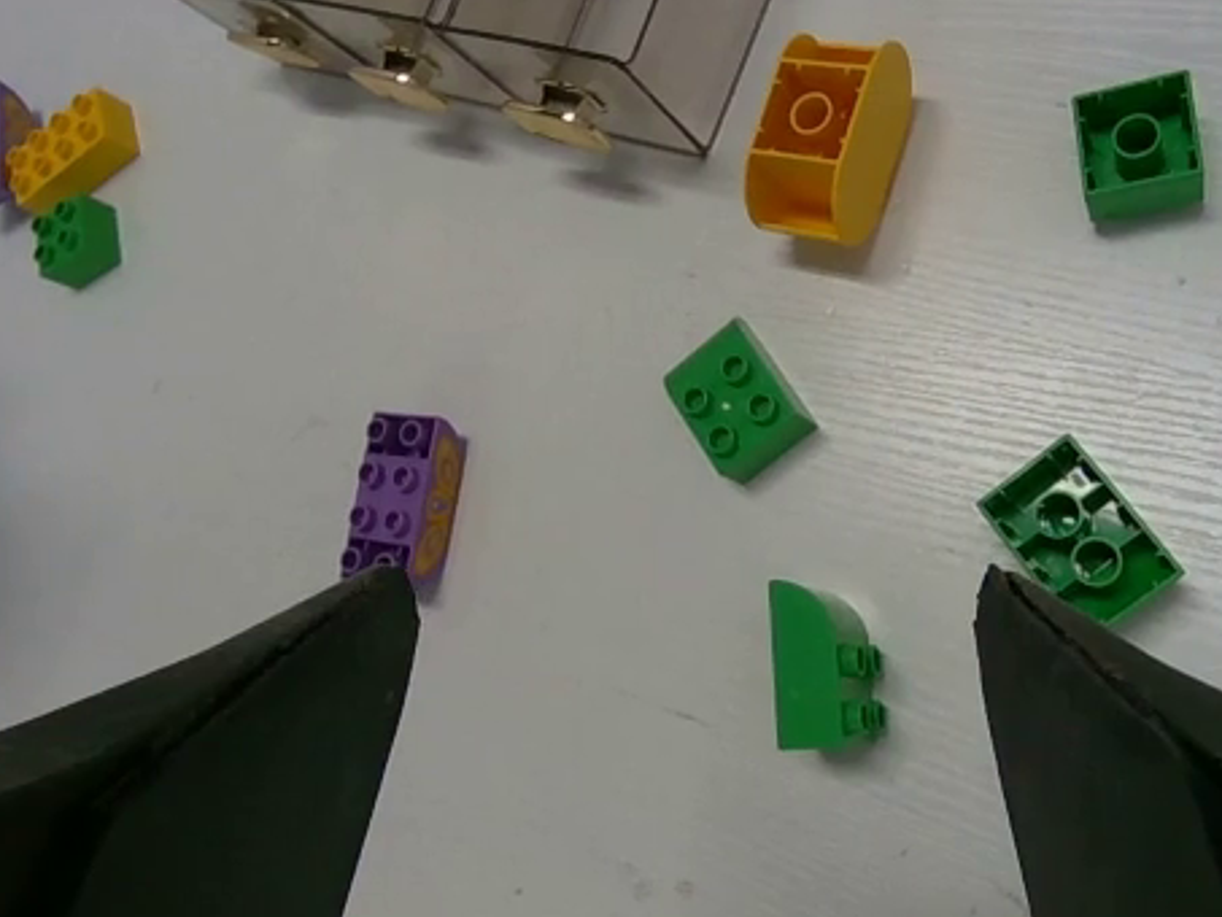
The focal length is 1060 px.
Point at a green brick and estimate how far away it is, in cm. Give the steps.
Pixel: (1066, 521)
Opposite edges: (1022, 469), (1136, 606)
Apparent span = √((1136 - 1022)² + (606 - 469)²) = 178 px
Real span ≈ 4.7 cm
Distance from the camera = focal length × real span / apparent span = 1060 × 4.7 / 178 = 28.0 cm
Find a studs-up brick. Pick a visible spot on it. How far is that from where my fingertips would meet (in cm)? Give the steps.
Where the fingertips would meet: pixel (695, 595), depth ≈ 14.9 cm
Studs-up brick: pixel (87, 138), depth ≈ 49.3 cm
Ahead = object depth - fingertip depth = 49.3 - 14.9 = 34.4 cm
Right of the fingertips ≈ -30.2 cm
Down from the fingertips ≈ -17.6 cm
Distance = √(ahead² + right² + down²) = √(34.4² + (-30.2)² + (-17.6)²) = 49.0 cm
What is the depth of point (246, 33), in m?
0.44
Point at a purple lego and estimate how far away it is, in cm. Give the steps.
Pixel: (411, 462)
Opposite edges: (356, 492), (455, 511)
Apparent span = √((455 - 356)² + (511 - 492)²) = 101 px
Real span ≈ 3.6 cm
Distance from the camera = focal length × real span / apparent span = 1060 × 3.6 / 101 = 37.8 cm
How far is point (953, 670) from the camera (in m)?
0.31
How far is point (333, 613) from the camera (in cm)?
12.2
